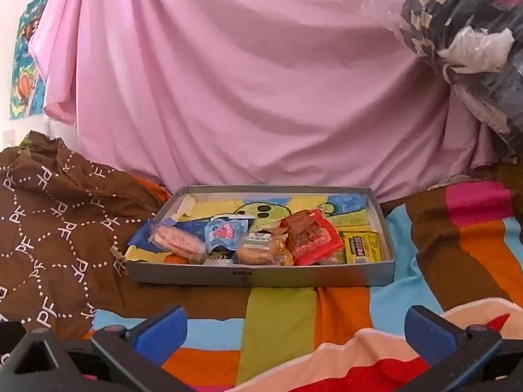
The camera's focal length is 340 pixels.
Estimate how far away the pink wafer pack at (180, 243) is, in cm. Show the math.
True size ≈ 8.0 cm
Opposite edges: (151, 230), (206, 255)
Size in pixels = √((206 − 151)² + (255 − 230)²) = 60 px
Distance from the camera = focal length × true size ÷ size in pixels = 340 × 8.0 ÷ 60 = 45.3 cm
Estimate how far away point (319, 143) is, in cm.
59.4
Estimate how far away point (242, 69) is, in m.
0.590
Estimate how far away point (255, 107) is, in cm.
59.4
